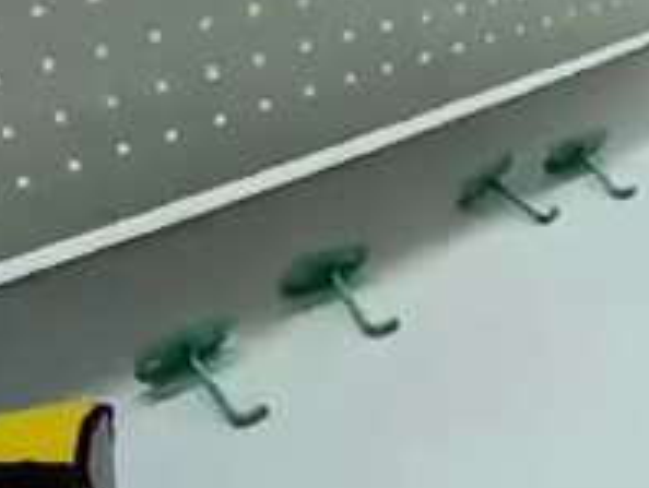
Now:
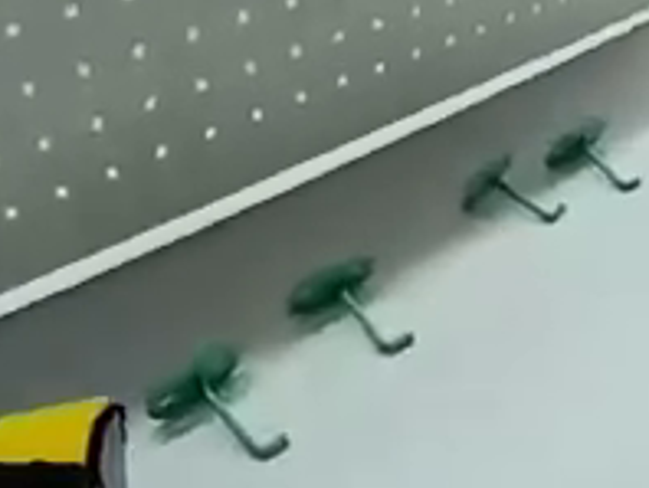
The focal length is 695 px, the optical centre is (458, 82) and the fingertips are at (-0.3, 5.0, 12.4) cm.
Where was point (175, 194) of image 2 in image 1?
[181, 176]
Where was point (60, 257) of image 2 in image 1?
[66, 229]
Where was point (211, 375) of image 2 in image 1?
[199, 346]
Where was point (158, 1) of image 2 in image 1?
out of view
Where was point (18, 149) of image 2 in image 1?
[34, 120]
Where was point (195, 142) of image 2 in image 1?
[204, 127]
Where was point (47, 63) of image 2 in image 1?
[66, 43]
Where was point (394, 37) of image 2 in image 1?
[403, 40]
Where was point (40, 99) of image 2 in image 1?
[58, 75]
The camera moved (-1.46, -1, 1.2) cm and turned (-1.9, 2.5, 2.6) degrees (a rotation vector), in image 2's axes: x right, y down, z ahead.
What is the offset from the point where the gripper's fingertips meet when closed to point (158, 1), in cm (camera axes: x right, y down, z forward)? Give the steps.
In image 1: out of view, so can't triangulate
Estimated depth ~ 27.4 cm
Right of the camera ~ -12.7 cm
Down from the camera ~ -3.4 cm
Offset = (right, down, depth) - fingertips = (-12.7, -3.4, 27.4) - (-0.3, 5.0, 12.4) = (-12.4, -8.4, 15.0) cm
Between the fingers? no
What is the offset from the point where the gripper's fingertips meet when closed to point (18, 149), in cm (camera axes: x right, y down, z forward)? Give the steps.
In image 1: (34, 120)
Lens distortion: large, but it has little effect on this depth
With the camera's turn undone = (34, 120) rotated by (1.9, -2.5, -2.6) degrees = (-6, 118)
Disparity in y = 118 - 149 = -31 px
Pixels from centre = 118 - 82 = 36 px
Depth = (focal length * move down - pixels from centre * move ahead) / disparity = (695 * (-1) - 36 * 1.2) / (-31) = (-695 - 43.2) / (-31) = -738.2 / (-31) = 23.8 cm
Right of the camera ~ -17.7 cm
Down from the camera ~ 2.7 cm
Offset = (right, down, depth) - fingertips = (-17.7, 2.7, 23.8) - (-0.3, 5.0, 12.4) = (-17.4, -2.3, 11.4) cm
Between the fingers? no
